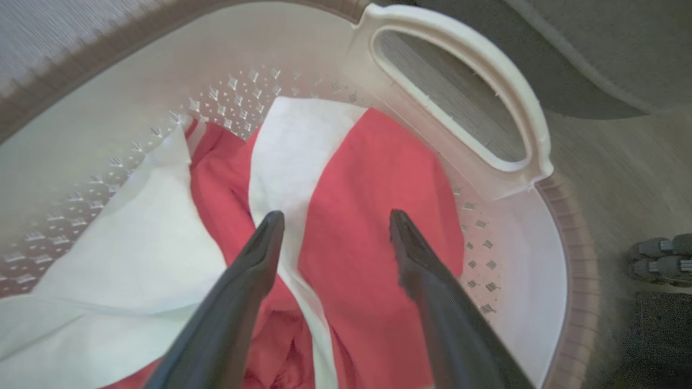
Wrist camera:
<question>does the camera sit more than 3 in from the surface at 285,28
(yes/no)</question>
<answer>Yes</answer>
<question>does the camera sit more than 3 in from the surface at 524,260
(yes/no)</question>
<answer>Yes</answer>
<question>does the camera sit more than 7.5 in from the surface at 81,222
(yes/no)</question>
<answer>No</answer>
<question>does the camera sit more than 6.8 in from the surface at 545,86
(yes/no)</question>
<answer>Yes</answer>
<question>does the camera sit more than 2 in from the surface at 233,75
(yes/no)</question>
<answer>Yes</answer>
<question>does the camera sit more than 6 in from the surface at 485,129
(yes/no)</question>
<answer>Yes</answer>
